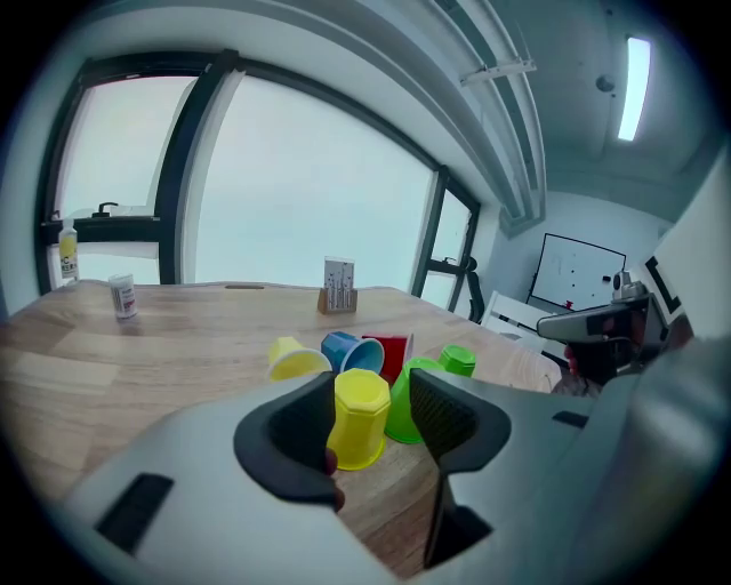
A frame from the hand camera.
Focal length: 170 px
Input: Find the distance between the upturned yellow cup at (361, 421) and the camera. (in inches)
Output: 4.1 in
Input: Find the distance between the green cup at (406, 410) and the camera. (in inches)
Output: 5.6 in
Input: Find the distance between the surface at (334, 157) and the camera. (in inches)
Output: 32.5 in
Input: Find the distance between the surface at (450, 185) and the camera. (in inches)
Output: 55.3 in
Input: Find the distance between the surface at (310, 157) and the camera. (in inches)
Output: 29.7 in
